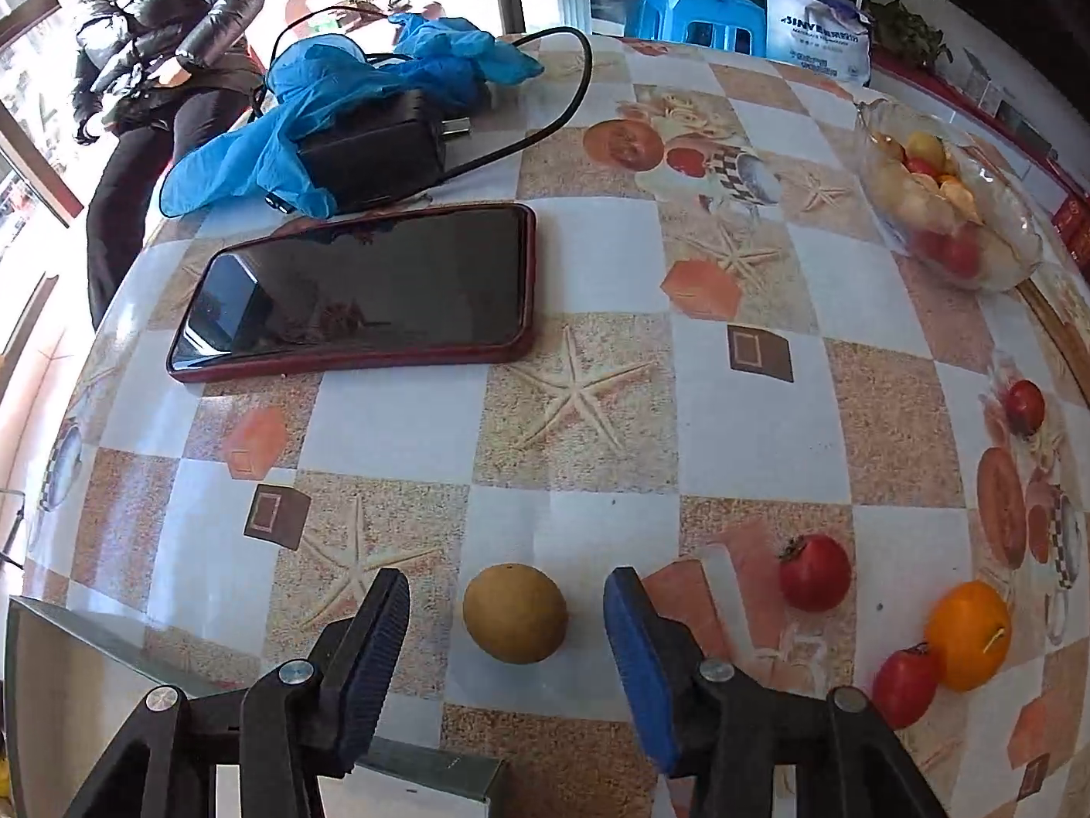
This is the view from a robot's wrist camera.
Question: Suppose both were swapped for identical balls at the same spots. Which ball would appear tinier, the round yellow-brown fruit at pixel (x=514, y=608) or the phone?
Answer: the phone

Question: If claim one is that the round yellow-brown fruit at pixel (x=514, y=608) is narrower than the phone and claim two is that the round yellow-brown fruit at pixel (x=514, y=608) is wider than the phone, which is mistaken, claim one or claim two?
Answer: claim two

Question: Subtracting the camera distance of the round yellow-brown fruit at pixel (x=514, y=608) from that of the phone, is the result positive or negative?
Answer: positive

Question: Would placing the phone require less free space than placing the round yellow-brown fruit at pixel (x=514, y=608)?
Answer: no

